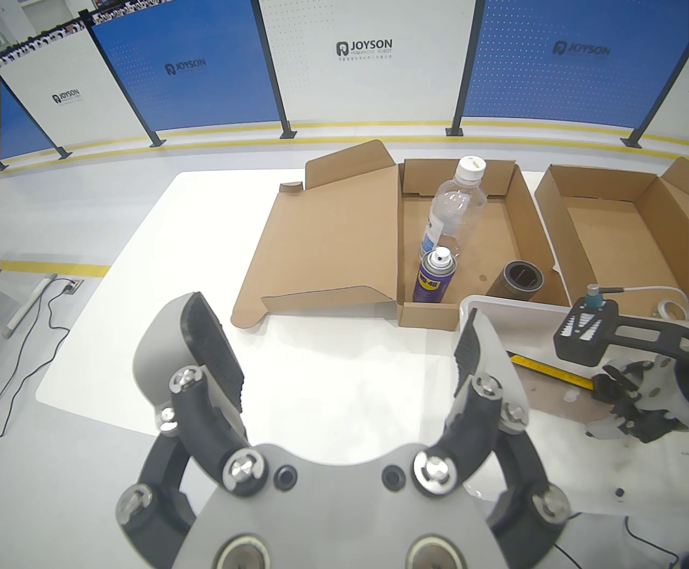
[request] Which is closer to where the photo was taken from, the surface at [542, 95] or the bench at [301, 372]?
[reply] The bench at [301, 372].
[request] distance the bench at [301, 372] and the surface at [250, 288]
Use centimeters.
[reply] 17.4 cm.
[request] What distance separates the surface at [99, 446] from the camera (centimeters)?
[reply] 108.9 cm.
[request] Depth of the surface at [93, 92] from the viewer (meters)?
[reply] 2.236 m.
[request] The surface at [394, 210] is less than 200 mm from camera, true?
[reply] No.
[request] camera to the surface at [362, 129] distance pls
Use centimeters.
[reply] 221.0 cm.
